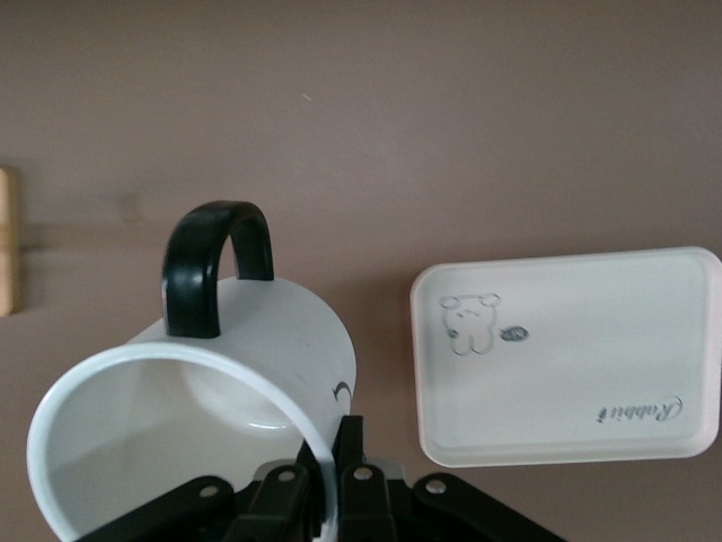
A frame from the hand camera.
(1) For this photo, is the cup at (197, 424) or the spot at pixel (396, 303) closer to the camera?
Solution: the cup at (197, 424)
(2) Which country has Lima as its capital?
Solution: Peru
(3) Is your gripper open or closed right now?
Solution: My gripper looks closed, with its fingers pinched around the rim of the white mug.
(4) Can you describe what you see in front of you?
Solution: A white mug with a black handle lies on its side on a plain brownish surface, with my gripper at its rim. To the right is a white rectangular tray with a cartoon drawing and some lettering on it. Part of a light wooden-looking object shows at the left edge.
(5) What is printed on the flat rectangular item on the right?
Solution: It has a simple line drawing of a cartoon animal and the word "Rabbit" in decorative lettering, which appears upside down.
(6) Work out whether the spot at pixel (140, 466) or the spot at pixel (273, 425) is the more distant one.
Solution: the spot at pixel (273, 425)
